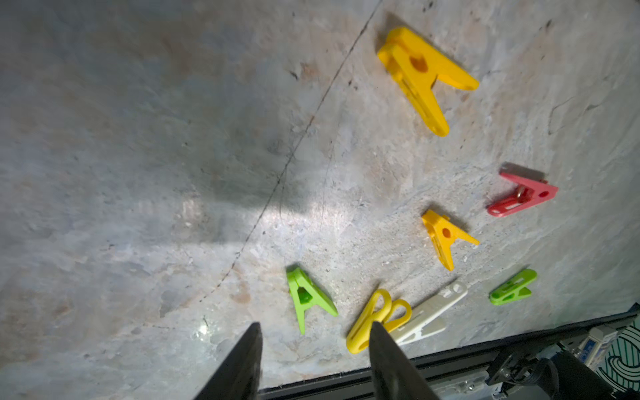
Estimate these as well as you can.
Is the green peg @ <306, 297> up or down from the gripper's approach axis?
down

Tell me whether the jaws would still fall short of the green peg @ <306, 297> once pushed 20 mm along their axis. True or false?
true

